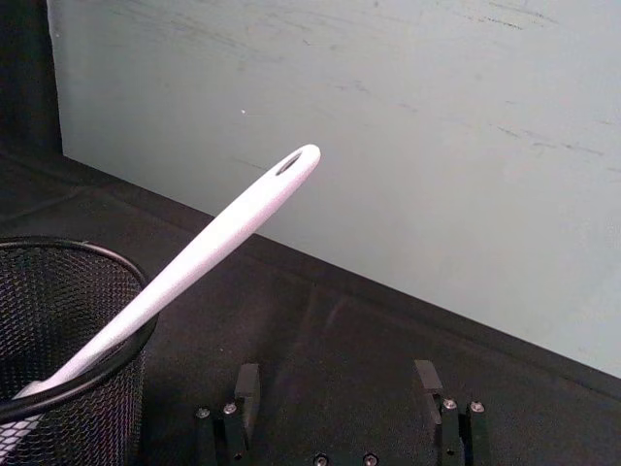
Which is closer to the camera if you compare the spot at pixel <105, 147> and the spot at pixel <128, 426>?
the spot at pixel <128, 426>
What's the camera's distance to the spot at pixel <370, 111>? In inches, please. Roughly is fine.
24 in
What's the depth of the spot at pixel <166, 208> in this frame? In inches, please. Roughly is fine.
16 in
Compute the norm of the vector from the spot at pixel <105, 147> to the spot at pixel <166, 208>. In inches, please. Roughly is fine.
21 in
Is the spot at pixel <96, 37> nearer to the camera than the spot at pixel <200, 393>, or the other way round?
the spot at pixel <200, 393>
